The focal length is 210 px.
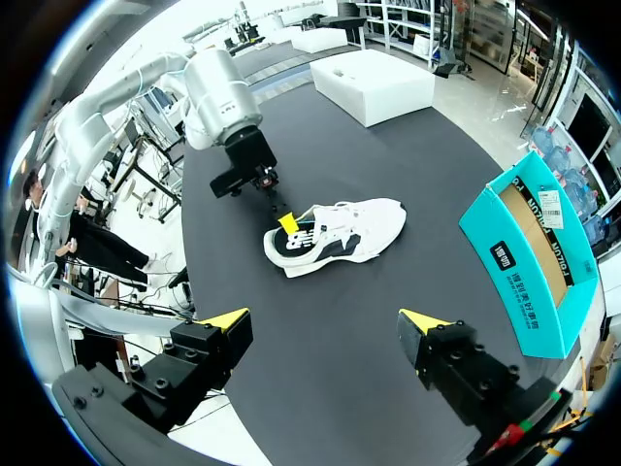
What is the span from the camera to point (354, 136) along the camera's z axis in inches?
21.83

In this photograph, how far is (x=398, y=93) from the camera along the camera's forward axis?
0.472 m

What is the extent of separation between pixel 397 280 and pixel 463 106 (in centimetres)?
254.2

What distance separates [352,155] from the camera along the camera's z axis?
52.6 centimetres

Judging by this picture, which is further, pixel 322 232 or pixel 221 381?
pixel 322 232

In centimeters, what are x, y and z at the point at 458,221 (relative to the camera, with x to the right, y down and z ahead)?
(31.5, -4.0, 40.6)

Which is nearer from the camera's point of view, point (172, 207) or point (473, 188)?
point (473, 188)

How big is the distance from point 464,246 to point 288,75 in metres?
1.274

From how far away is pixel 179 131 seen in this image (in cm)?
159.2

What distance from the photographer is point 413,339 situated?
0.291ft

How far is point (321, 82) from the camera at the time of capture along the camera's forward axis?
2.008 feet

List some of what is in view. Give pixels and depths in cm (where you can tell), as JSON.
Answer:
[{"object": "shoe", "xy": [340, 234], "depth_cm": 35.9}, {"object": "teal shoebox", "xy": [534, 248]}]

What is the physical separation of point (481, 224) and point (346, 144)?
1.374 ft

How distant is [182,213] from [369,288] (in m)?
0.646

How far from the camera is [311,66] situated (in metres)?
0.592

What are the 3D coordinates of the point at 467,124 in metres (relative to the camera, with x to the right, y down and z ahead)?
(1.492, -1.196, 1.499)

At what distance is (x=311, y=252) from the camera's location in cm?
35.4

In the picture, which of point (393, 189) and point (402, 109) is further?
point (402, 109)
